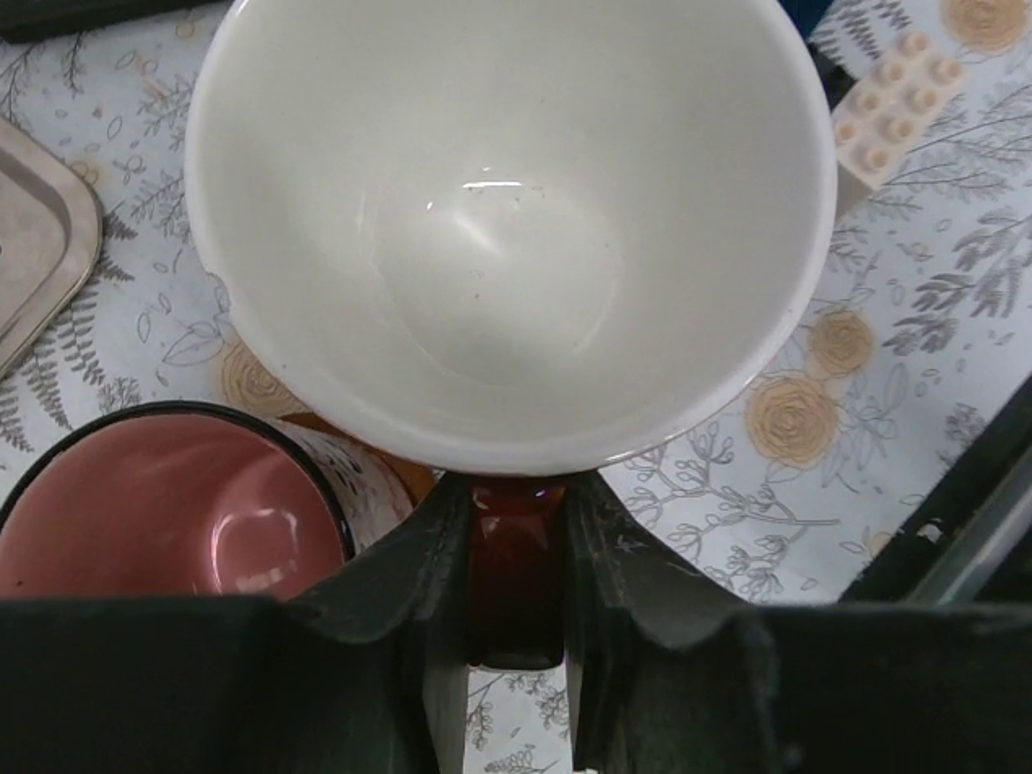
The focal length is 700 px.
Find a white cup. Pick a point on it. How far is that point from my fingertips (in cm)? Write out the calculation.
Where the fingertips would meet: pixel (527, 479), depth ≈ 14.9 cm
White cup: pixel (512, 176), depth ≈ 16.1 cm
Forward = object depth - fingertip depth = 16.1 - 14.9 = 1.2 cm
Right of the fingertips ≈ -0.4 cm
Down from the fingertips ≈ -6.8 cm
Straight-line distance = sqrt(forward^2 + right^2 + down^2) = sqrt(1.2^2 + (-0.4)^2 + (-6.8)^2) = 6.9 cm
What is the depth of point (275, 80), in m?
0.127
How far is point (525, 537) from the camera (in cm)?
11.5
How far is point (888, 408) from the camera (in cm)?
29.9
